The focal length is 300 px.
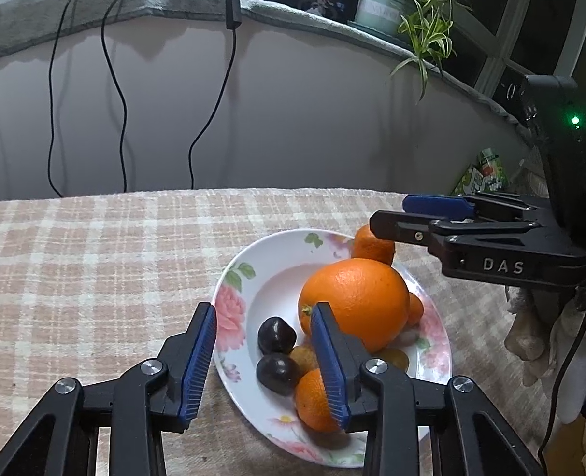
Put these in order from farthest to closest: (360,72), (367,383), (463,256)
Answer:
(360,72) → (463,256) → (367,383)

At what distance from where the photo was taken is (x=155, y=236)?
0.228m

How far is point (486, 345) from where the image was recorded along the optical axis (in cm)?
25.0

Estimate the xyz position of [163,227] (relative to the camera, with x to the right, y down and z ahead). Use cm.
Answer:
(-11.1, -0.9, 23.7)

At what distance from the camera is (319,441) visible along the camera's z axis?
0.133 meters

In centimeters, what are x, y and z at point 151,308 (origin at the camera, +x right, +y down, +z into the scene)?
(-9.6, 4.9, 18.3)

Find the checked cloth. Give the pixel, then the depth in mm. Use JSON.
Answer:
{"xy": [52, 261], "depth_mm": 173}

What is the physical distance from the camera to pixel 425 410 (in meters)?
0.064

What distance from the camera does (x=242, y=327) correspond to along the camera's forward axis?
17.5cm

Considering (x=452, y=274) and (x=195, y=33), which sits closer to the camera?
(x=452, y=274)

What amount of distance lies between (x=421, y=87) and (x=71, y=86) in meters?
0.600

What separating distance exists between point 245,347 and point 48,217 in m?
0.206

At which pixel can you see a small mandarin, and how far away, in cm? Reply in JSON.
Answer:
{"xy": [316, 401], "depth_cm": 13.4}

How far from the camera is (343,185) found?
2.045 feet

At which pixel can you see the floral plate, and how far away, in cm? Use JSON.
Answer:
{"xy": [243, 295], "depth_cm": 18.8}

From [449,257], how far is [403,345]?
10.6cm

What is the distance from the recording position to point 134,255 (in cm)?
20.8

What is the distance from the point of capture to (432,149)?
64.5 centimetres

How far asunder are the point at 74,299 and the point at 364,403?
196 mm

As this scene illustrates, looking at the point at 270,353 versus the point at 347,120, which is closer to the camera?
the point at 270,353
